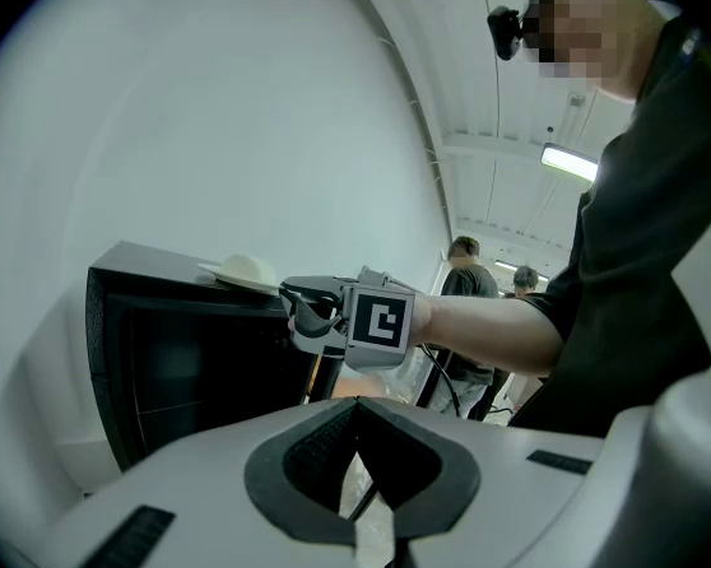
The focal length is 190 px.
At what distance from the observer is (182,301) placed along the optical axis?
0.175 m

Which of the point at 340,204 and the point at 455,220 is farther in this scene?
the point at 455,220

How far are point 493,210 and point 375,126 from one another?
2526mm

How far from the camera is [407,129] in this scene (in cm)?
149.7

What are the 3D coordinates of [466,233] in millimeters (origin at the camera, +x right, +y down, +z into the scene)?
(2182, -1016, 3449)

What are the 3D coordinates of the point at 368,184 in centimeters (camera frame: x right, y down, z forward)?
(9.6, -72.3, 131.2)

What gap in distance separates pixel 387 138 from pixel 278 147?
1.000 meters

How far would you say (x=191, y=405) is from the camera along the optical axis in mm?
401

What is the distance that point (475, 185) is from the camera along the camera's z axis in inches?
91.29

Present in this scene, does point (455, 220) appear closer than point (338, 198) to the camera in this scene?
No

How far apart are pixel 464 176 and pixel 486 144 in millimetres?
788

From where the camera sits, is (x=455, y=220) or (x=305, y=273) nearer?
(x=305, y=273)

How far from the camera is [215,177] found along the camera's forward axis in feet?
1.902

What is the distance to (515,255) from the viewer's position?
11.064 feet

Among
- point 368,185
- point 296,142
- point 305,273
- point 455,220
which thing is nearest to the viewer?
point 296,142

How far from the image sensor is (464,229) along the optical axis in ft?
10.958

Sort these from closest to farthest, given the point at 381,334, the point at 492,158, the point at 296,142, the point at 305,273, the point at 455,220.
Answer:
the point at 381,334
the point at 296,142
the point at 305,273
the point at 492,158
the point at 455,220

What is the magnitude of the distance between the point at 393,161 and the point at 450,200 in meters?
1.698

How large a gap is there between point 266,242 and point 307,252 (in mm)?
260

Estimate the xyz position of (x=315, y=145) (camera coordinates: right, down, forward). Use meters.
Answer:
(-0.204, -0.721, 0.880)

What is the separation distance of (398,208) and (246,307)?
1755mm

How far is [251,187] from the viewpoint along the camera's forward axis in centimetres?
70.6

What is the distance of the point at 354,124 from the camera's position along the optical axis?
103.2cm
